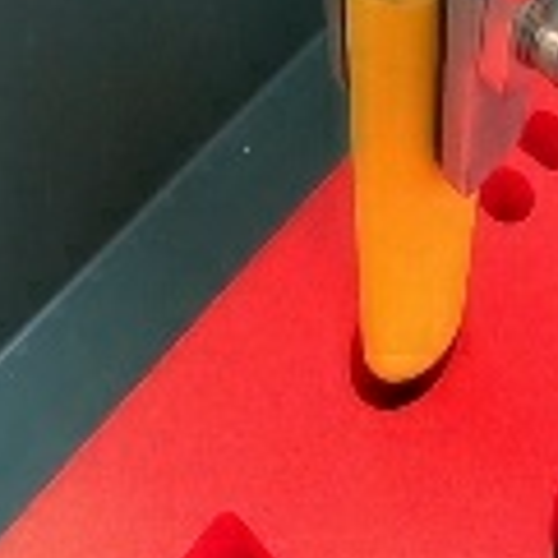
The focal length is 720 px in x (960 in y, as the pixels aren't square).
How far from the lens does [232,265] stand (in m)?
0.285

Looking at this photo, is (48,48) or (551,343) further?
(48,48)

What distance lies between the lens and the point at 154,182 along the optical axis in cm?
30.2

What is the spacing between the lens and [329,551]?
178 mm

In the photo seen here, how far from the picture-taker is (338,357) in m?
0.203

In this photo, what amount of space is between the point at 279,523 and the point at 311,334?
4.3cm

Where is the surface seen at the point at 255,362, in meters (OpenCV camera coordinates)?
(-0.006, 0.017, 0.206)

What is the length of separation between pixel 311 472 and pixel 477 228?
7.8 cm

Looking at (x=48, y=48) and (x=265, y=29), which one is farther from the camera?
(x=265, y=29)

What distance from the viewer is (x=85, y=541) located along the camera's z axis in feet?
0.615

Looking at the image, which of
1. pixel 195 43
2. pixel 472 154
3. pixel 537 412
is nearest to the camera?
pixel 472 154

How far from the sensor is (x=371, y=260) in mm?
167

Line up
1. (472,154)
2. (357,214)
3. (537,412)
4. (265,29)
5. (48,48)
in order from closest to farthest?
(472,154)
(357,214)
(537,412)
(48,48)
(265,29)

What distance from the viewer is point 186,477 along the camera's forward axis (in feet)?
0.629

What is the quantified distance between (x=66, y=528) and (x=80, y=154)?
4.76 inches

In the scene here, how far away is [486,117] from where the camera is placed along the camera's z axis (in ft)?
0.409

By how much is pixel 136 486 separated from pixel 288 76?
0.182 m

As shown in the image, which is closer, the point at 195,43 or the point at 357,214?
the point at 357,214

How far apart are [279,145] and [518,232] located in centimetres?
12.6

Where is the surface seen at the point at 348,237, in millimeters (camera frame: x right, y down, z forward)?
(22, -10, 222)

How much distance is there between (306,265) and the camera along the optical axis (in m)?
0.219

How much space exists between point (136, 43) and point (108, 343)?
0.085 meters

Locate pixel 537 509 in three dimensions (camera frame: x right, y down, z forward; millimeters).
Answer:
(65, 44, 176)
